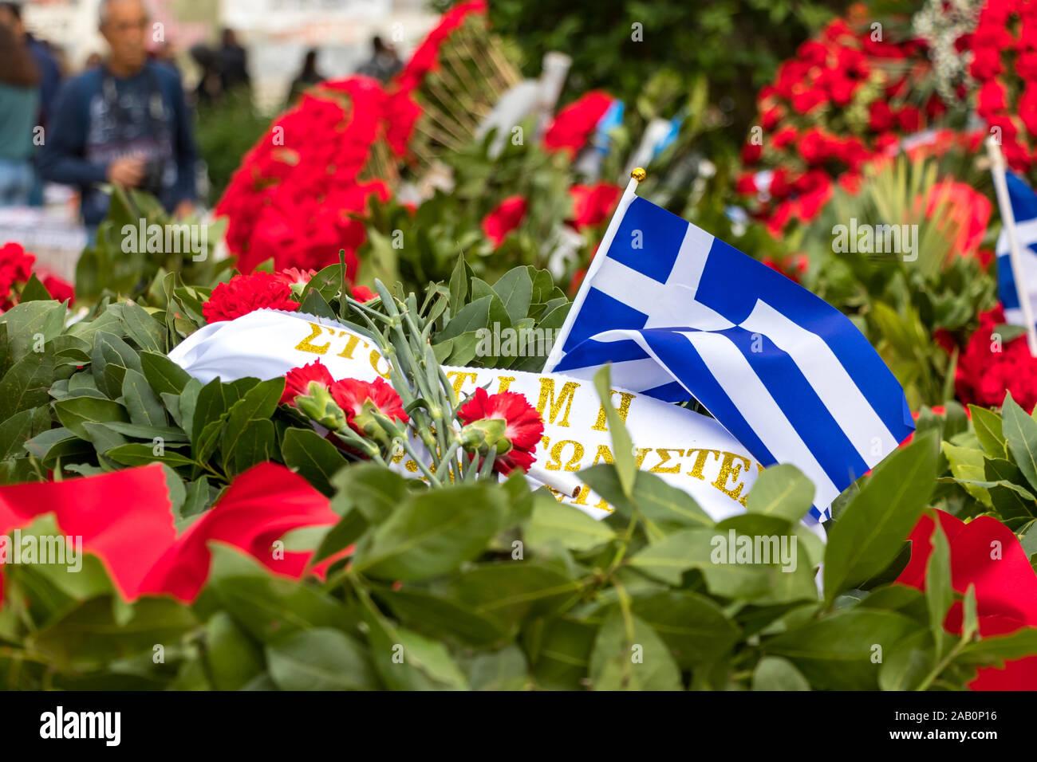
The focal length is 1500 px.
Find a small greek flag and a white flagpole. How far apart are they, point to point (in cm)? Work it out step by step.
Small greek flag: at (735, 347), depth ≈ 99.7 cm
White flagpole: at (593, 266), depth ≈ 104.5 cm
Difference across the image ≈ 10.8 cm
Depth difference = 104.5 - 99.7 = 4.8 cm
Total distance = √(difference across the image² + depth difference²) = √(10.8² + 4.8²) = 11.8 cm
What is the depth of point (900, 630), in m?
0.837
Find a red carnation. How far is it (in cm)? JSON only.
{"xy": [248, 296], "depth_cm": 105.0}
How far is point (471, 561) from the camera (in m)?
0.805
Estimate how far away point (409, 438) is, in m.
0.954
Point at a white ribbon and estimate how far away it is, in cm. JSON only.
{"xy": [550, 393], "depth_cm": 101.3}
